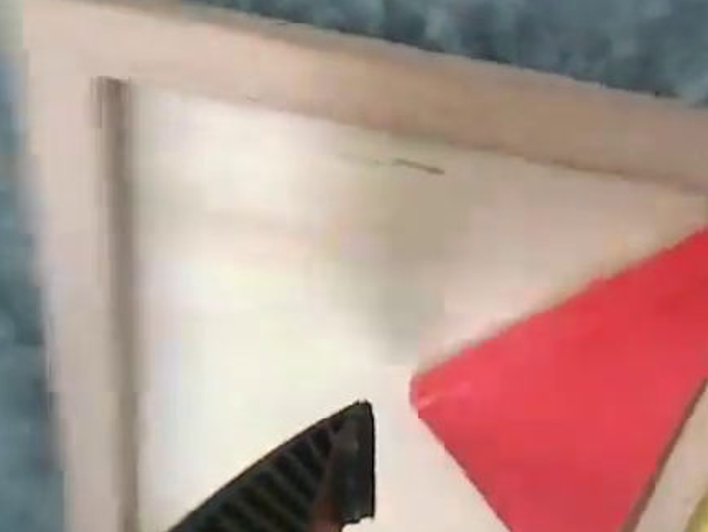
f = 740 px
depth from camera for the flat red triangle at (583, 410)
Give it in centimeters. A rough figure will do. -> 13 centimeters.
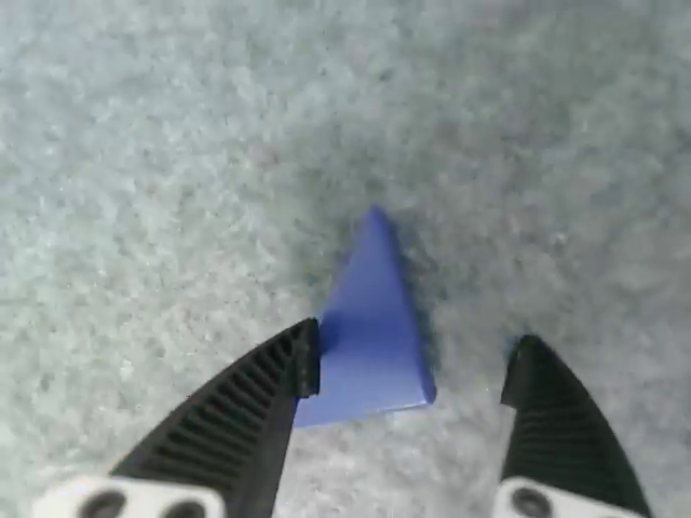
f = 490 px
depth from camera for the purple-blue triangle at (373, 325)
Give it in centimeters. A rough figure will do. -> 12 centimeters.
